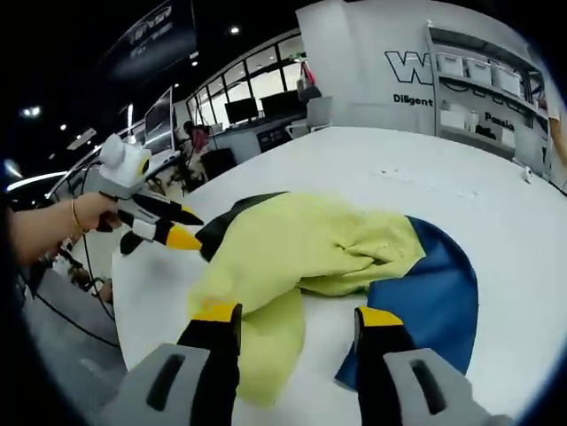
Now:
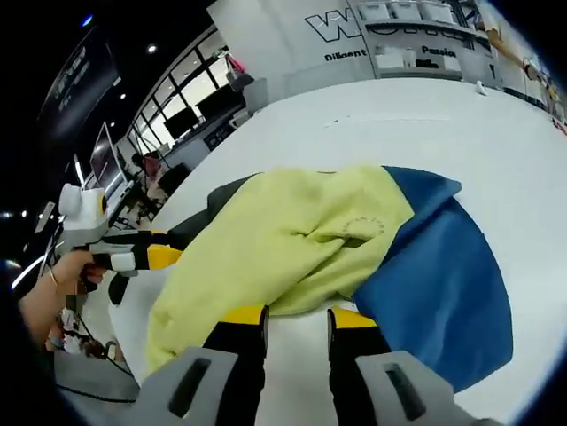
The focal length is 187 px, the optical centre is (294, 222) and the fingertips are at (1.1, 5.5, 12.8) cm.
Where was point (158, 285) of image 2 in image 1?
[170, 259]
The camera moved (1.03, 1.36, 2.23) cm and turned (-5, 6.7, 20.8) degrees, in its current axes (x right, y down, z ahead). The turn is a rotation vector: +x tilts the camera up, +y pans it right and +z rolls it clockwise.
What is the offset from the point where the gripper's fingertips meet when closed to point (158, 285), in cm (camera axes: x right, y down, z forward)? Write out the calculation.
In image 1: (170, 259)
Lens distortion: too large to triangulate
Estimated depth ≈ 23.4 cm
Right of the camera ≈ -22.3 cm
Down from the camera ≈ 10.3 cm
Offset = (right, down, depth) - fingertips = (-22.3, 10.3, 23.4) - (1.1, 5.5, 12.8) = (-23.4, 4.8, 10.6) cm
Between the fingers? no
